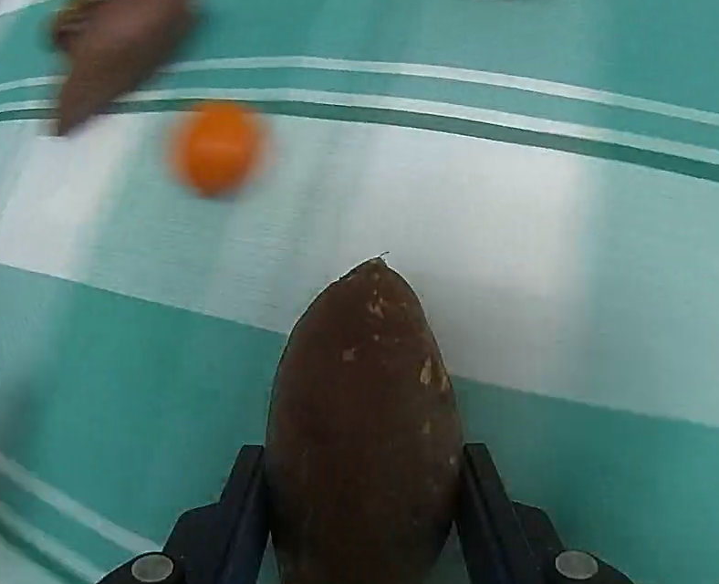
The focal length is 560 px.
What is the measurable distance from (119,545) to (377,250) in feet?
0.398

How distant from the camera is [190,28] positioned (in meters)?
0.233

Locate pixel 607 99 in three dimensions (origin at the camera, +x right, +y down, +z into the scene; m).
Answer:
(0.083, -0.066, 0.169)

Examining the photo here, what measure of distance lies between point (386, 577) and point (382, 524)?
0.44 inches

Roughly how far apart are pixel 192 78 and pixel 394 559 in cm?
20.2

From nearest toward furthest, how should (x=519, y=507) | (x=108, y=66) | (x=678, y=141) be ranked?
(x=519, y=507) → (x=678, y=141) → (x=108, y=66)

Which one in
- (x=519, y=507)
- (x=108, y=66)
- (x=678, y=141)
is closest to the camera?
(x=519, y=507)

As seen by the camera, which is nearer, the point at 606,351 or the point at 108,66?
the point at 606,351

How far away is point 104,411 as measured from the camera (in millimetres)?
168

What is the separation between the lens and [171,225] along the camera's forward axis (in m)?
0.189

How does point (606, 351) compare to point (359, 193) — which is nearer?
point (606, 351)

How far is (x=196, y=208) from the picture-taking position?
18.9 centimetres

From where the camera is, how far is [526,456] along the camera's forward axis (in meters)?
0.135

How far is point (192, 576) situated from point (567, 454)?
0.098m

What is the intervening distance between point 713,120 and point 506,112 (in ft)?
0.239

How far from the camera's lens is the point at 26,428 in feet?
0.572

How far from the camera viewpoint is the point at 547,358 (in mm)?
143

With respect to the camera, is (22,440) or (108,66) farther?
(108,66)

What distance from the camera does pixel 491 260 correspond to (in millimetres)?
157

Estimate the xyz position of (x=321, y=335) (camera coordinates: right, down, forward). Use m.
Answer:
(-0.007, 0.008, 0.099)

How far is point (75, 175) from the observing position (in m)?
0.215

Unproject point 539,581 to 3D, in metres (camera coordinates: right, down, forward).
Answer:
(0.027, 0.043, 0.073)

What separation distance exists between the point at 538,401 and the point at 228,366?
8.9cm
